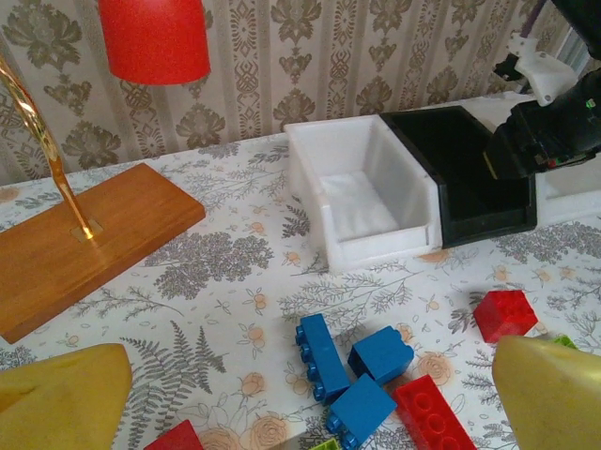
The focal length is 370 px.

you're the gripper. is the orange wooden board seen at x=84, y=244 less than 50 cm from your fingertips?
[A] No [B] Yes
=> [B] Yes
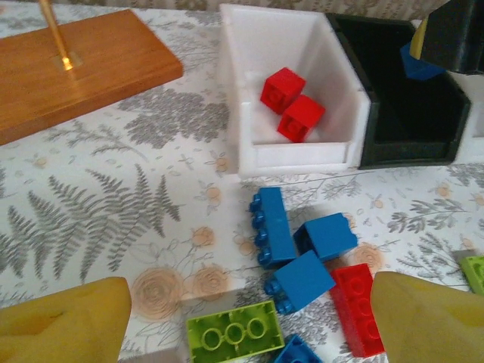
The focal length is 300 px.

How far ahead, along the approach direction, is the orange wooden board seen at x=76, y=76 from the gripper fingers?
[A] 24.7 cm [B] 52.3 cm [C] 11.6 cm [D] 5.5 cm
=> [A] 24.7 cm
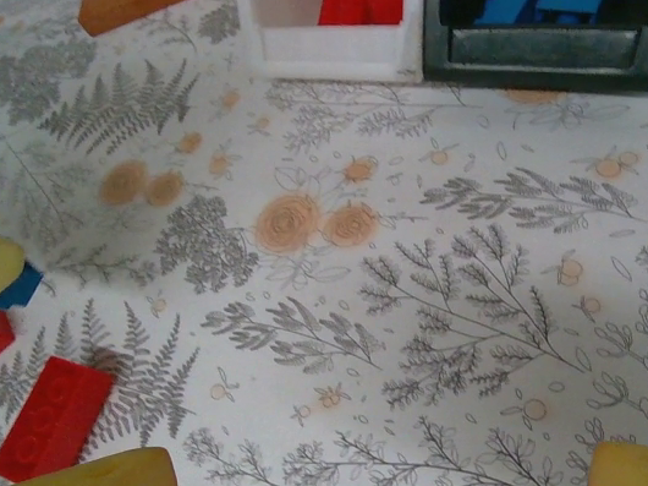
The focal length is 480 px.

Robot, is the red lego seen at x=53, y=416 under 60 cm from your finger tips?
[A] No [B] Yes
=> [B] Yes
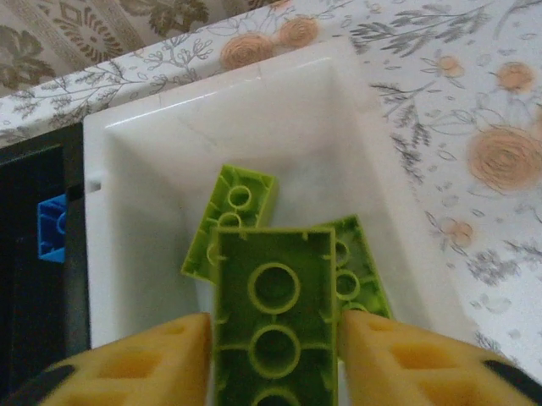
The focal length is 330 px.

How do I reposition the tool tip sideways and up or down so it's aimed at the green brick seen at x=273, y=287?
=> 0.1 cm left, 1.1 cm up
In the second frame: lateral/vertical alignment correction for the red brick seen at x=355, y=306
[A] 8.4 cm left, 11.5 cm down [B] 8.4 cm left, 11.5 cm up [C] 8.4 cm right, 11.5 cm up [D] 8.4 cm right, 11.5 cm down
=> [D] 8.4 cm right, 11.5 cm down
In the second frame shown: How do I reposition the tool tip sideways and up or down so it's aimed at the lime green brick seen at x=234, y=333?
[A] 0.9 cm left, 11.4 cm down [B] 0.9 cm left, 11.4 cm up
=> [A] 0.9 cm left, 11.4 cm down
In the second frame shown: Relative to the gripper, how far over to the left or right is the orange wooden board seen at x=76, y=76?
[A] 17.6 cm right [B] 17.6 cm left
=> [B] 17.6 cm left
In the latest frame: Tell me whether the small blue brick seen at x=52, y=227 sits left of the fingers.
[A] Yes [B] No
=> [A] Yes
